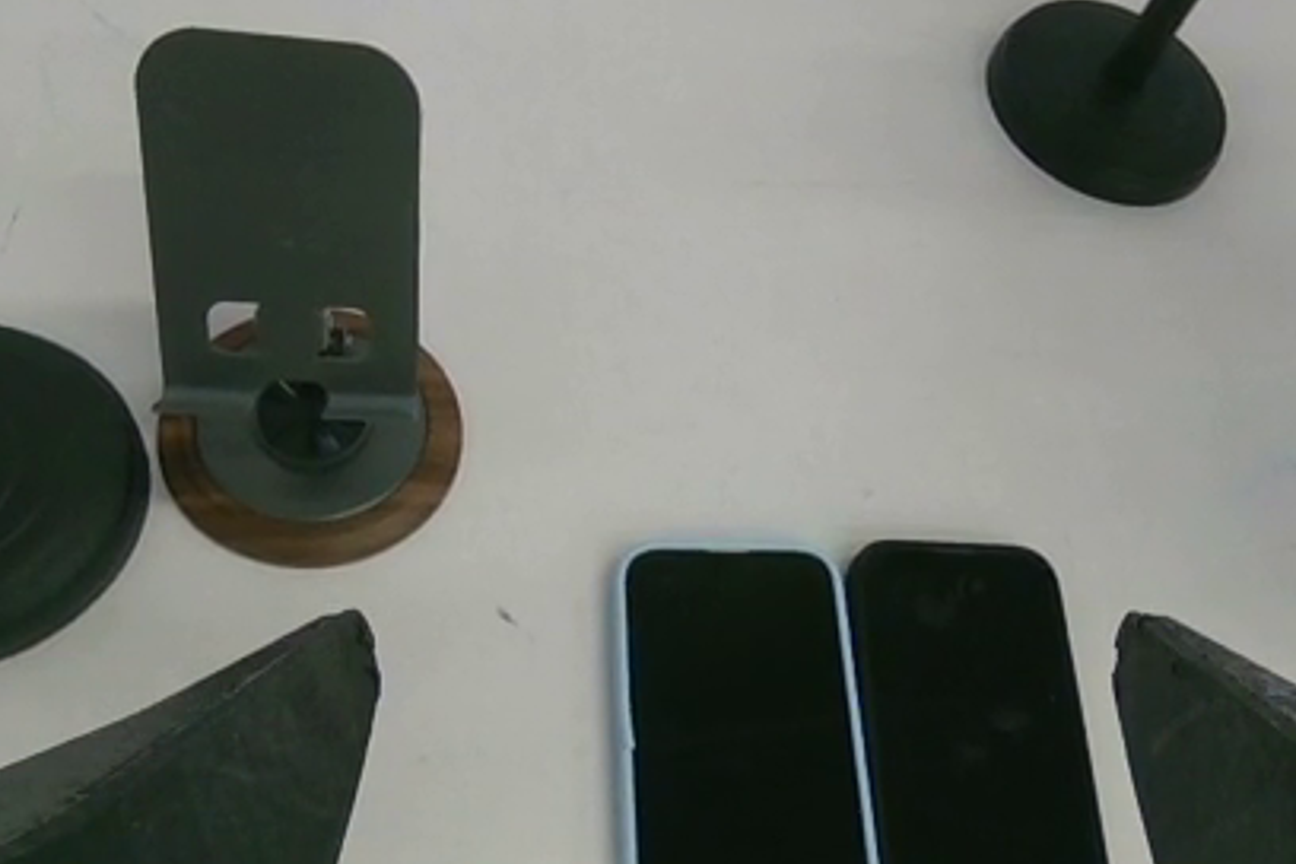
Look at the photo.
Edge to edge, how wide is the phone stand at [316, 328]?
around 0.067 m
